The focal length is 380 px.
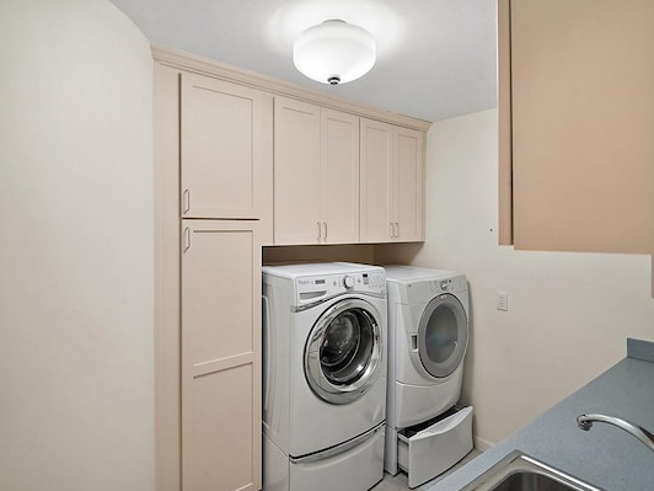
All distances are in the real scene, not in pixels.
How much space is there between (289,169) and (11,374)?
5.08 feet

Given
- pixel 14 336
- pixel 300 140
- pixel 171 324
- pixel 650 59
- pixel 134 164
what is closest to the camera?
pixel 650 59

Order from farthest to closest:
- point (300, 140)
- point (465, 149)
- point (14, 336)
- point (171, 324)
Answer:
1. point (465, 149)
2. point (300, 140)
3. point (171, 324)
4. point (14, 336)

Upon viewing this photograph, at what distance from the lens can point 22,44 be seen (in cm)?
115

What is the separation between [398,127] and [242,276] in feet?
5.37

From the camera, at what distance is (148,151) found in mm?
1569

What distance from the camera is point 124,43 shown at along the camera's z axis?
4.74 feet

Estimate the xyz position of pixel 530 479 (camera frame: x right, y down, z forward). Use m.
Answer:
(0.49, 0.56, 0.92)

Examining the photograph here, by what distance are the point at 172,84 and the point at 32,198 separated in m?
0.89

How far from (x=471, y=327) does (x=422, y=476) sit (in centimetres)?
103

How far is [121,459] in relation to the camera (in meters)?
1.46

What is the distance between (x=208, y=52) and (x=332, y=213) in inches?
44.7

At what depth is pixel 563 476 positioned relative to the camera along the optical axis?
0.89m

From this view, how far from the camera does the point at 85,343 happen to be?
132cm

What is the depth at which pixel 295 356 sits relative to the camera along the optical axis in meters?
1.90

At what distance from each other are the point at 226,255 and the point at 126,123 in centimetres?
76

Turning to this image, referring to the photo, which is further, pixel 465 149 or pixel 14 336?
pixel 465 149

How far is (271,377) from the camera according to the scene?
2075mm

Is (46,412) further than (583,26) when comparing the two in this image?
Yes

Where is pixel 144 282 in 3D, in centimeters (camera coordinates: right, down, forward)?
(-76, 15, 155)

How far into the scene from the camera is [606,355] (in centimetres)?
216

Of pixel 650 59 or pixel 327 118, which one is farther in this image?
pixel 327 118

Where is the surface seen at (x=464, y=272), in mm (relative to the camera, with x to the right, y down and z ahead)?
(999, 198, 2783)
